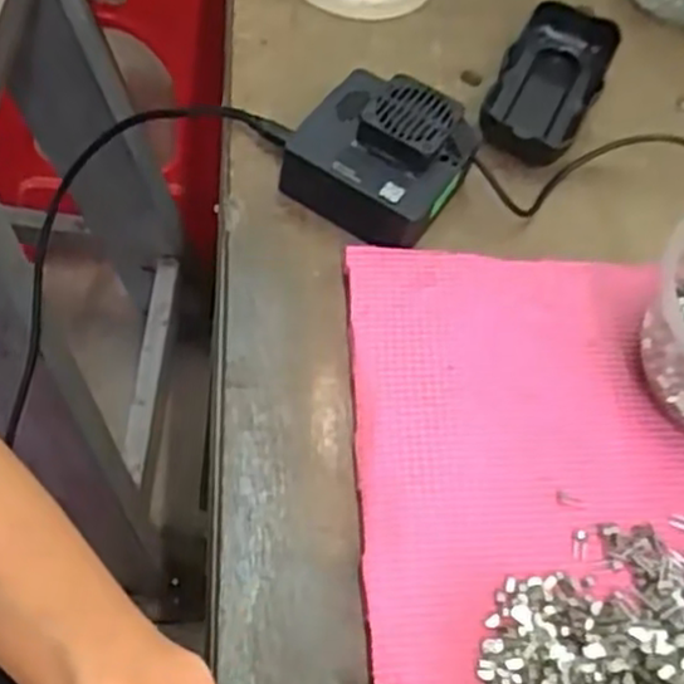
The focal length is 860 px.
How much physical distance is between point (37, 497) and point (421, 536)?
157 millimetres

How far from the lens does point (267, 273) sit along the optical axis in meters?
0.426

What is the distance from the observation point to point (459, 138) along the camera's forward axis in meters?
0.431

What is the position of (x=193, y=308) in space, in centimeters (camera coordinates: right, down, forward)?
(-21.3, -4.6, 119.2)

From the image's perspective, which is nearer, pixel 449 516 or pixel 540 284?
pixel 449 516

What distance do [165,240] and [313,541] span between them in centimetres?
71.6

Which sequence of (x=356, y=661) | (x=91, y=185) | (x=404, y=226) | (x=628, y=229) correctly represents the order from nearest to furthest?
(x=356, y=661), (x=404, y=226), (x=628, y=229), (x=91, y=185)

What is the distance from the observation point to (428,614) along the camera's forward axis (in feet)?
1.120

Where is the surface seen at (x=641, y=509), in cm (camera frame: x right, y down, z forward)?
(12.5, 7.2, 37.9)

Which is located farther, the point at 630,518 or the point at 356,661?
the point at 630,518

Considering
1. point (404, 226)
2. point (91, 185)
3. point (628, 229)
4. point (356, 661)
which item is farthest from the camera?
point (91, 185)

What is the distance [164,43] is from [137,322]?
1.204 feet

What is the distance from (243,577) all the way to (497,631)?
0.336 ft

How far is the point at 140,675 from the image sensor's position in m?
0.263

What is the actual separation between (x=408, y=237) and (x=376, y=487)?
0.126 meters

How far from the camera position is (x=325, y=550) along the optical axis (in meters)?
0.359

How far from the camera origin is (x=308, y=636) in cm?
33.6

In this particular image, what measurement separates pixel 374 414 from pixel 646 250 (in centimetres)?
18.9

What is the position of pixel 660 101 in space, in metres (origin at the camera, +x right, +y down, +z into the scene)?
(0.179, -0.137, 0.526)

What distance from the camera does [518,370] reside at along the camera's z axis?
0.406 m

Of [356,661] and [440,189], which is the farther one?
[440,189]

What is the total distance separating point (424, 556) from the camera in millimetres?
354

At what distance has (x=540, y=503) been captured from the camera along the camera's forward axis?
37.4cm
